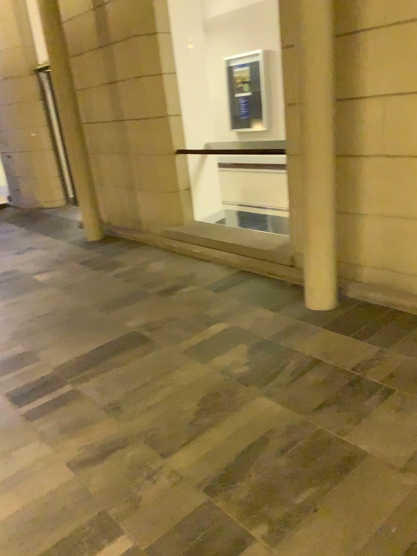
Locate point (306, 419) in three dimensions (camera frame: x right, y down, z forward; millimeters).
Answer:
(450, 671, 2105)

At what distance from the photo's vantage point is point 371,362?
8.11 feet

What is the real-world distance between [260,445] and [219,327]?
3.80 feet

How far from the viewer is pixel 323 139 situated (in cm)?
276

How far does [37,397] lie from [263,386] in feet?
4.04

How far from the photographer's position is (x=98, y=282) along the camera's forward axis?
416cm

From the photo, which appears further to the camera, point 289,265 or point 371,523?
point 289,265

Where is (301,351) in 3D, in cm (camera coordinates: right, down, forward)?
(54, 46, 267)

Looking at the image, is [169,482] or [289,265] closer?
[169,482]

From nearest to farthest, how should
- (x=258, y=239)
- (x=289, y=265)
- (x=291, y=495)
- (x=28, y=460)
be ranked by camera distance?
1. (x=291, y=495)
2. (x=28, y=460)
3. (x=289, y=265)
4. (x=258, y=239)

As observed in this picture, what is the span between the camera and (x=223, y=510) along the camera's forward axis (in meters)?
1.69

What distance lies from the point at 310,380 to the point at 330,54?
6.35 feet

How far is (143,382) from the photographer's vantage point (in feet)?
8.36

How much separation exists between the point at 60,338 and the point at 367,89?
264 cm

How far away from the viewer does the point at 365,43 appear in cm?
293

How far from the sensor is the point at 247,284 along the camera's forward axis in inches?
148

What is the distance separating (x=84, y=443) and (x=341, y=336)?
156cm

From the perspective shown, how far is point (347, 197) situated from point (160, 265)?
189cm

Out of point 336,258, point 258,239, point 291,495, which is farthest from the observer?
point 258,239

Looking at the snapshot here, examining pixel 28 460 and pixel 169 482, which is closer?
pixel 169 482

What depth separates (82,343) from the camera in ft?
10.1

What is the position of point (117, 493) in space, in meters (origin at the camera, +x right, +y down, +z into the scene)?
(-0.36, 0.87, 1.83)

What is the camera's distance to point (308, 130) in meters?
2.74
